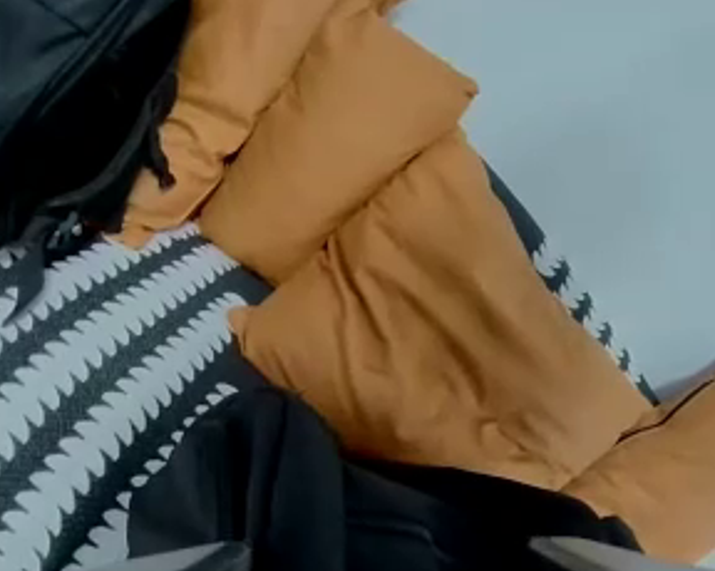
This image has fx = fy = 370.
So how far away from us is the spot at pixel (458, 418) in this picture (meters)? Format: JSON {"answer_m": 0.451}
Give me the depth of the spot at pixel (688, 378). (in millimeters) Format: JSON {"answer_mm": 591}
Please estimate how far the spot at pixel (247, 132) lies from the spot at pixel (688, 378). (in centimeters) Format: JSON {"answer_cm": 92.6}
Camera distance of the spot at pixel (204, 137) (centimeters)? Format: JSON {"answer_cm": 49.1}
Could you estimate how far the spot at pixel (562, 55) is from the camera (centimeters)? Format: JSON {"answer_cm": 52.5}
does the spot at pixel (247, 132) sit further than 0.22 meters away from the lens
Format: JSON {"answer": true}
